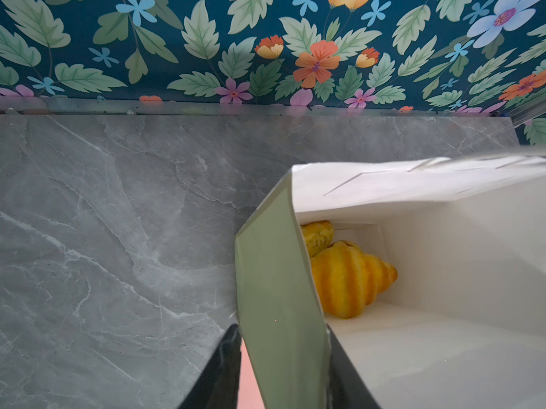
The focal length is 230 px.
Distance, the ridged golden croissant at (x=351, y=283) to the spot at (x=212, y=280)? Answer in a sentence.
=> The ridged golden croissant at (x=351, y=283) and the spot at (x=212, y=280) sit about 18.9 cm from each other.
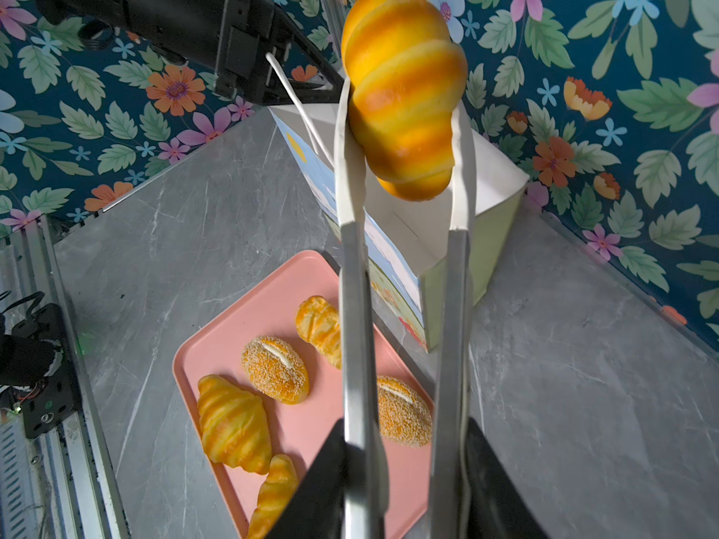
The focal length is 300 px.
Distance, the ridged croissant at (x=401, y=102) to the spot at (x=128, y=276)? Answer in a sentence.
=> The ridged croissant at (x=401, y=102) and the spot at (x=128, y=276) sit about 66.6 cm from each other.
